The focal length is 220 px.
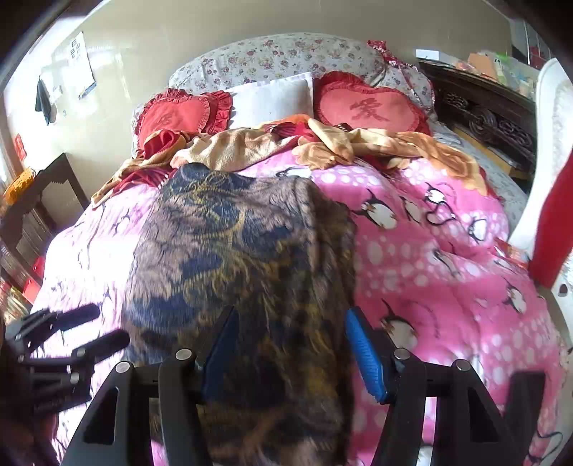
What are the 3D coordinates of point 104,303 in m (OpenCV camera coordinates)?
(-0.266, 0.071, 0.231)

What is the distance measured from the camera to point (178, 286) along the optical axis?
0.510 ft

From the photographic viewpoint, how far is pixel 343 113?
0.598 meters

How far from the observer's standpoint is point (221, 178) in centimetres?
21.1

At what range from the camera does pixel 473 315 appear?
168mm

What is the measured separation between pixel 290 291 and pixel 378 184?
194 millimetres

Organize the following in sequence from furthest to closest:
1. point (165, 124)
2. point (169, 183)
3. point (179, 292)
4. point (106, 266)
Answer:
point (165, 124) > point (106, 266) > point (169, 183) > point (179, 292)

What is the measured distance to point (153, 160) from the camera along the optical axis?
32.8 centimetres

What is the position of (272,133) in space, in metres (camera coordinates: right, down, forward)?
(-0.029, -0.224, 0.367)

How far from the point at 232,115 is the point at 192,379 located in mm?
715

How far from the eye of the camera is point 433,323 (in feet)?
0.556

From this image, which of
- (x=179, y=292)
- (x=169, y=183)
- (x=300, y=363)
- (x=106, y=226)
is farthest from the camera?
(x=106, y=226)

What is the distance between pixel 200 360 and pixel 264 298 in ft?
0.254

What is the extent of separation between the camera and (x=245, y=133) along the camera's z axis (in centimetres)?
35.2

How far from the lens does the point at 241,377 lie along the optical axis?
13.0cm

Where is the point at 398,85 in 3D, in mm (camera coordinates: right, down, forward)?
(437, -673, 606)

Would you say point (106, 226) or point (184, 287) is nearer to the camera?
point (184, 287)

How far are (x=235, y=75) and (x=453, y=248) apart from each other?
33.67 inches

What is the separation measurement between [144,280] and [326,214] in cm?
16.6

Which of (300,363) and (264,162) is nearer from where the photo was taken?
(300,363)

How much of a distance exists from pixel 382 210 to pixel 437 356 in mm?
167

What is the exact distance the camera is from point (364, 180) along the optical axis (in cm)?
26.2

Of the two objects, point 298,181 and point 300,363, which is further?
point 298,181
